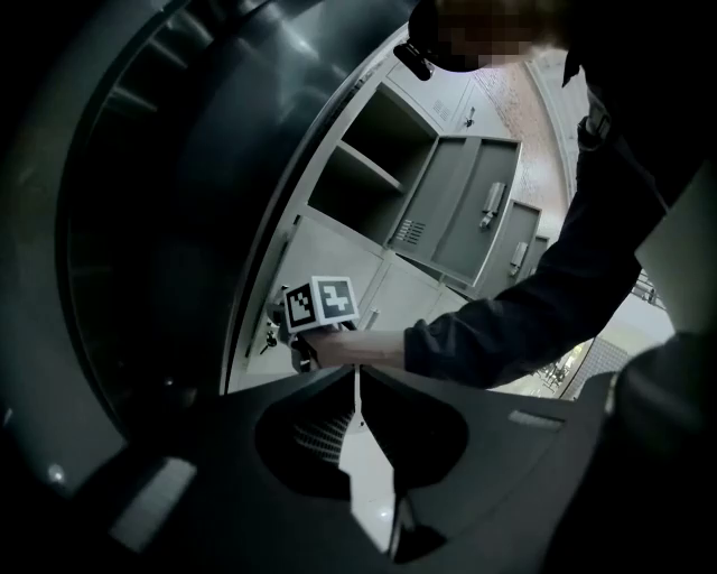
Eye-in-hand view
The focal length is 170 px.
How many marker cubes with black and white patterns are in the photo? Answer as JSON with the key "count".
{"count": 1}
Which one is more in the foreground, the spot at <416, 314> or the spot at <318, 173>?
The spot at <318, 173>
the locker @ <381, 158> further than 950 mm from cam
No
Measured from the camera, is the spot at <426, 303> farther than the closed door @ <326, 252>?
Yes
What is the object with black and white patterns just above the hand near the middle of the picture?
A cube with square markers
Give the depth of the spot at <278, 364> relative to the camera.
Roughly 484 mm
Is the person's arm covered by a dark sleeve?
Yes, a dark sleeve.
